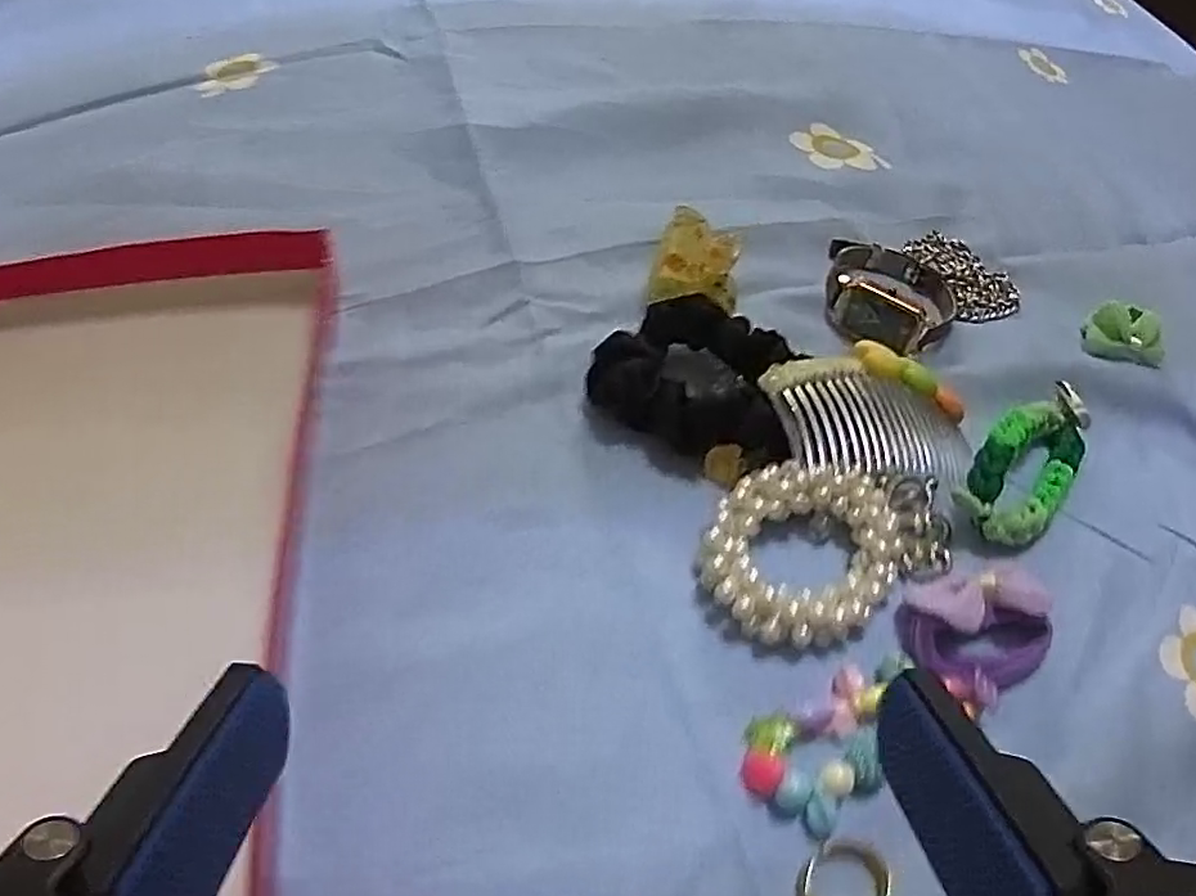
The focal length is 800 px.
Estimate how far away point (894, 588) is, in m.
0.222
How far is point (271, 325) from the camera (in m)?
0.269
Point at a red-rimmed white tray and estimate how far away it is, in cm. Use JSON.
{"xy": [28, 531], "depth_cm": 21.0}
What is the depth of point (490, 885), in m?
0.165
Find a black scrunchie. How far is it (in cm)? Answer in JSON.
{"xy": [671, 381], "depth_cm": 24.5}
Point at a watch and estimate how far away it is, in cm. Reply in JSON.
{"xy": [886, 298], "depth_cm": 28.0}
